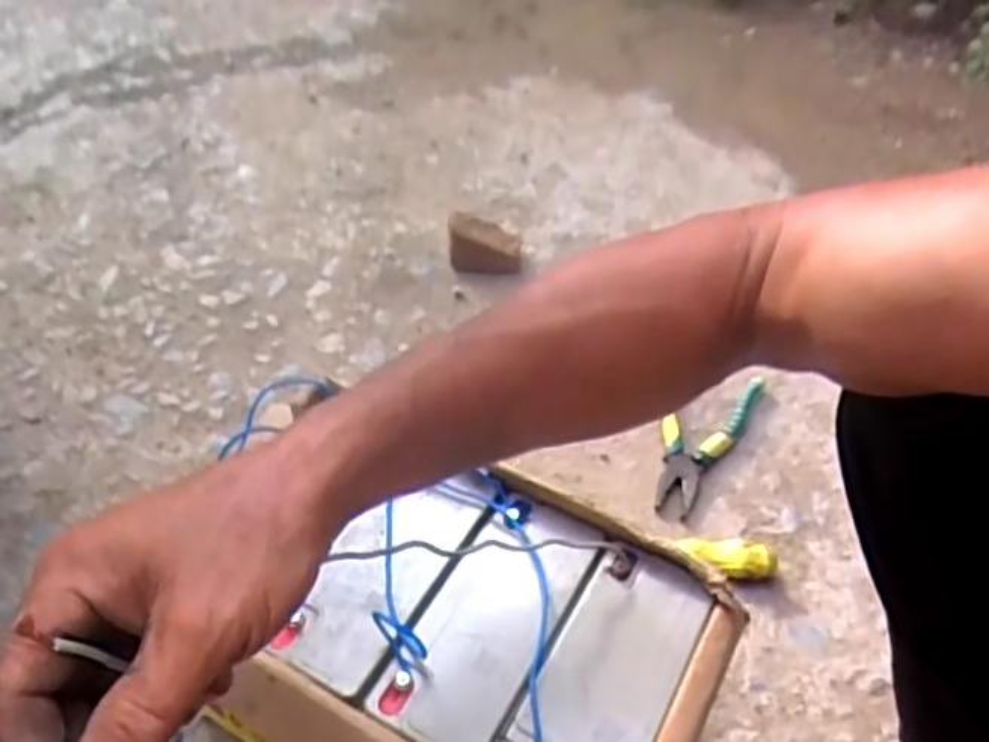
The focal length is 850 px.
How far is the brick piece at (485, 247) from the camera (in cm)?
101.5
